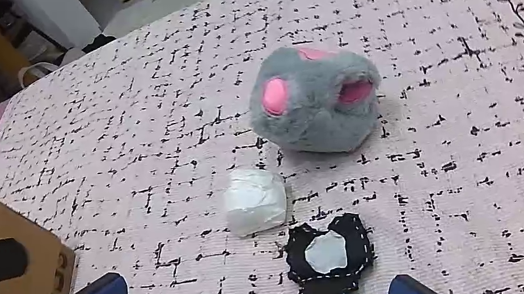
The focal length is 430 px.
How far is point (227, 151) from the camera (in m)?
0.365
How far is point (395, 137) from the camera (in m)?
0.298
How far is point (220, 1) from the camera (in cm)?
54.5
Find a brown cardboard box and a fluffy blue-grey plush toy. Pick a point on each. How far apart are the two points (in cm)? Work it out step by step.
Brown cardboard box: at (50, 271), depth ~ 32.0 cm
Fluffy blue-grey plush toy: at (311, 99), depth ~ 26.1 cm
Difference in the image plane ~ 24.4 cm
Depth difference = 32.0 - 26.1 = 5.9 cm
Straight-line distance = sqrt(difference in the image plane**2 + depth difference**2) = sqrt(24.4**2 + 5.9**2) = 25.1 cm
